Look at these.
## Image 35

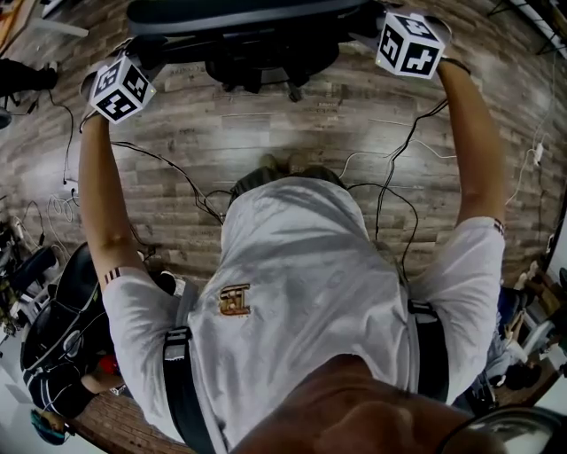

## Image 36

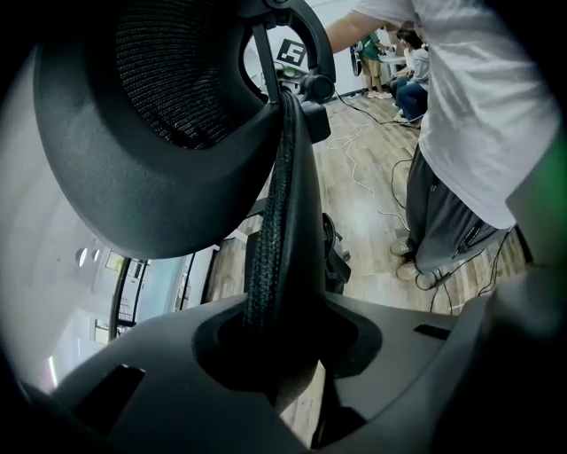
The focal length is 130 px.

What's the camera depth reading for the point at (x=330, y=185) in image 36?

1.49 m.

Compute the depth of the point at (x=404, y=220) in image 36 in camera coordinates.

0.93 m.

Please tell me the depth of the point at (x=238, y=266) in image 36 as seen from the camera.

1.68 m.

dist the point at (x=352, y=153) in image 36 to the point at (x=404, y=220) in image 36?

1.15 m.

